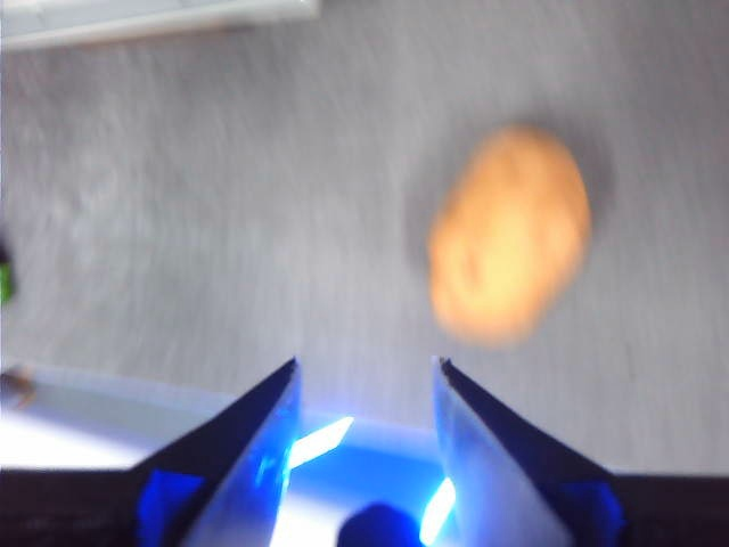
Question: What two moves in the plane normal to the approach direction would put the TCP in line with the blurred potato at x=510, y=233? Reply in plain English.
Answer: The gripper is lined up with the blurred potato at x=510, y=233 once it moves 61 millimetres to the right and 6 millimetres up.

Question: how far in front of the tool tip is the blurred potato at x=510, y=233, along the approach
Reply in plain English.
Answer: The forward offset of the blurred potato at x=510, y=233 from the gripper's fingertips along the gripper's axis is 104 millimetres.

